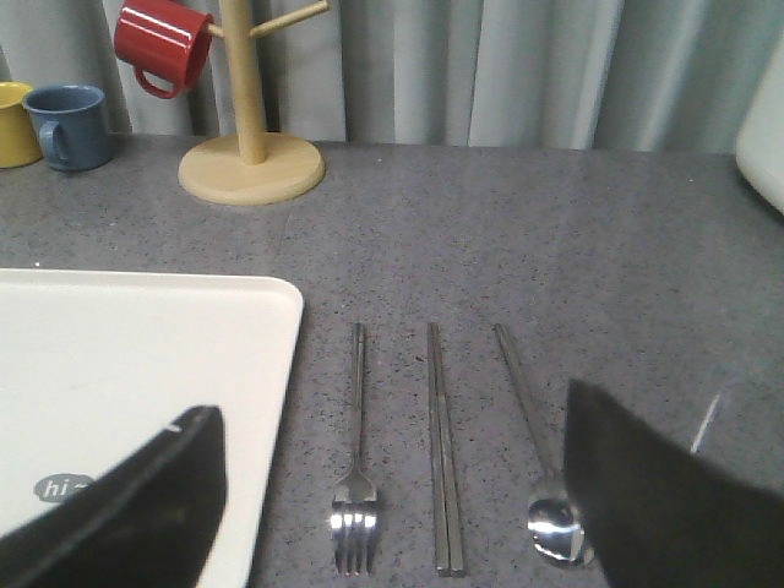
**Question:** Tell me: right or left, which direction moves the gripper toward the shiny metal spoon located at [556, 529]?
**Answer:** right

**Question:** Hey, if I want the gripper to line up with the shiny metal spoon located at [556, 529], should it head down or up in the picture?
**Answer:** down

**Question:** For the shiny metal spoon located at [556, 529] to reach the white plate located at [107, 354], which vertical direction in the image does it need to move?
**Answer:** up

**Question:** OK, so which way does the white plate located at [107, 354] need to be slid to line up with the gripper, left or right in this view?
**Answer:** right

